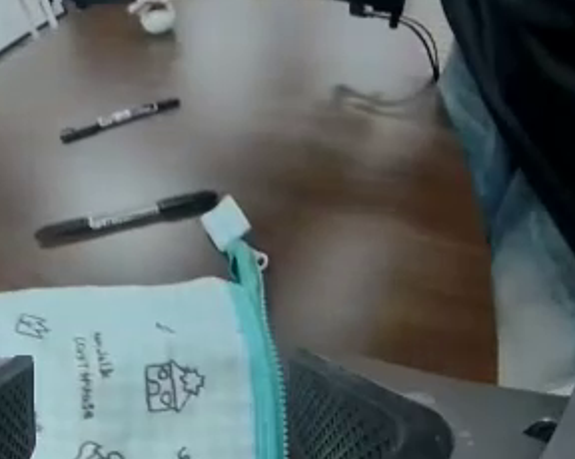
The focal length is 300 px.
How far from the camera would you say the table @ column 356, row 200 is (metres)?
approx. 0.257 metres

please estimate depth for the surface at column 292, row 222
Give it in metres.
approx. 0.235 metres

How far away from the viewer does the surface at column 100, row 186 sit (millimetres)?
approx. 227 millimetres

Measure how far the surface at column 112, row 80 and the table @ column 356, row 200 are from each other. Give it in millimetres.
approx. 345 millimetres

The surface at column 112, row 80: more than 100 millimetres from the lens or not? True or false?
true

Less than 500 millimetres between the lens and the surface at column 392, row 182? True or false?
true

